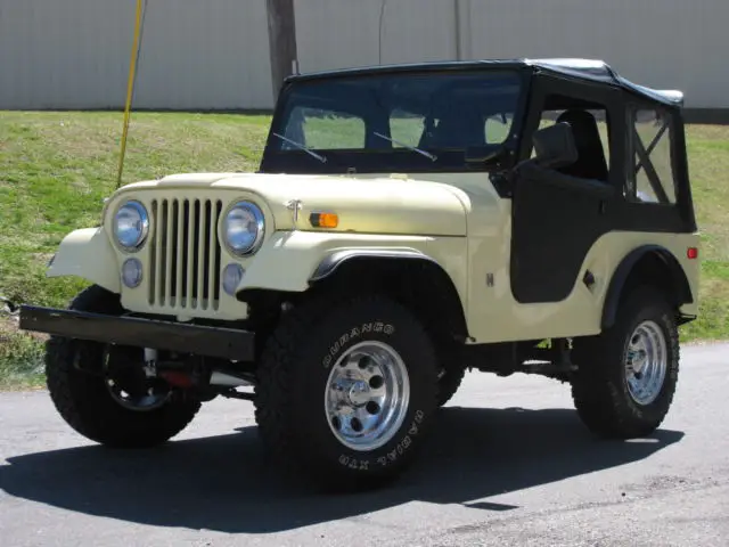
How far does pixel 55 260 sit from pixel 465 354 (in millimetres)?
2334

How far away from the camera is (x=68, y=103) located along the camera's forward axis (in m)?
26.1

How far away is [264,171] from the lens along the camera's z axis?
27.5 feet

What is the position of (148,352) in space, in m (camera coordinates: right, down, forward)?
(-1.12, 0.41, 6.96)

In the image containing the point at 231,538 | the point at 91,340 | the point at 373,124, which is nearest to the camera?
the point at 231,538

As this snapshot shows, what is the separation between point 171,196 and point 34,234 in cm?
903

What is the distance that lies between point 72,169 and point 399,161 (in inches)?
456

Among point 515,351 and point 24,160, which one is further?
point 24,160

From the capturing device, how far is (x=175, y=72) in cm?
2689

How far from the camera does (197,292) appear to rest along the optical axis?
657 centimetres

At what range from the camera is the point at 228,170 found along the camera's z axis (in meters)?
19.7

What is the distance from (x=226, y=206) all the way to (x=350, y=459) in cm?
134

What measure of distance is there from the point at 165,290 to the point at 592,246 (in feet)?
8.82

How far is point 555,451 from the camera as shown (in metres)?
8.01

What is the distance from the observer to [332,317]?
622cm

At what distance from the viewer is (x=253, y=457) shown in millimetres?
7473

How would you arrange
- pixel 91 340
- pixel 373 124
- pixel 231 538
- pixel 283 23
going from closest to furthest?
1. pixel 231 538
2. pixel 91 340
3. pixel 373 124
4. pixel 283 23

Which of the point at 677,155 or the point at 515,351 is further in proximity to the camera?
the point at 677,155

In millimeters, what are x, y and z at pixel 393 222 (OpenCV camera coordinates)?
(144, -252, 6660)

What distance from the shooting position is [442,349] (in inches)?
282

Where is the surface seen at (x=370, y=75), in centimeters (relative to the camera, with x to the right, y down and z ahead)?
(4, -123, 831)

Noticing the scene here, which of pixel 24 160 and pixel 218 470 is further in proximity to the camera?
pixel 24 160

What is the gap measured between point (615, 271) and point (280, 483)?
8.77 ft
